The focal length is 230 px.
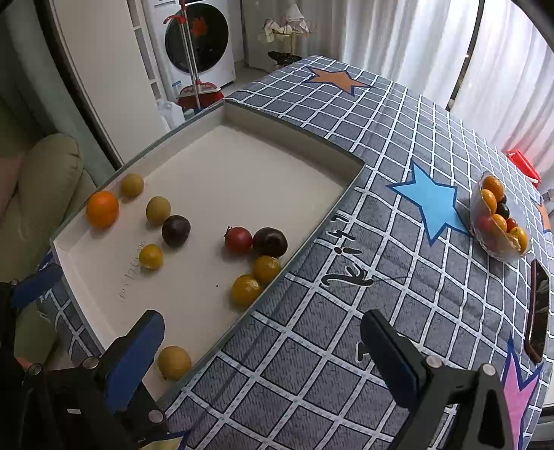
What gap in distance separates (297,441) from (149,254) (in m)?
0.20

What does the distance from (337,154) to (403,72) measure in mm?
1414

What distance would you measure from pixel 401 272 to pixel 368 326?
0.13m

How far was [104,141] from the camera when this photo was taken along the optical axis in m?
0.70

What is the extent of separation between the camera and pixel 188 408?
0.13 meters

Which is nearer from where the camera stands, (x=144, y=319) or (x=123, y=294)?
(x=144, y=319)

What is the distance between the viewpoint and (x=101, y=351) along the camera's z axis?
4.62 inches

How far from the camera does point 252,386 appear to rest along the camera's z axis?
144 millimetres

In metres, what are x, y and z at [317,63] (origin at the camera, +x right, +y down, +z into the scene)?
(0.107, -0.407, 0.479)

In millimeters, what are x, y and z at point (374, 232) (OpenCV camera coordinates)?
(98, 6, 221)

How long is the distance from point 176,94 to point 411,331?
1.49 meters

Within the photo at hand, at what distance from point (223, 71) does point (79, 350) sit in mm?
1715

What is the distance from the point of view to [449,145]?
13.03 inches

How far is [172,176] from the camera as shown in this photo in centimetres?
25.1

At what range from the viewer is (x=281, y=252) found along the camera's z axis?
0.605 feet

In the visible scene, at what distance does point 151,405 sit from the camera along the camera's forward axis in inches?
2.99

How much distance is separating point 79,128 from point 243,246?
892mm

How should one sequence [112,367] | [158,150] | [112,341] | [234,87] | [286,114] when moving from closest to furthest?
[112,367], [112,341], [158,150], [286,114], [234,87]

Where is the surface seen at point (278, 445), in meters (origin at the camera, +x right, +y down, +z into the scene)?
(0.005, 0.165, 0.117)

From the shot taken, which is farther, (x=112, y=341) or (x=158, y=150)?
(x=158, y=150)

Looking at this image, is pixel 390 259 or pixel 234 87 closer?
pixel 390 259

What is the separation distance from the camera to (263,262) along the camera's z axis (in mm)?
178

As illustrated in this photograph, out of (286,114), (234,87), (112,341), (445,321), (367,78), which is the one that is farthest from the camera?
(234,87)
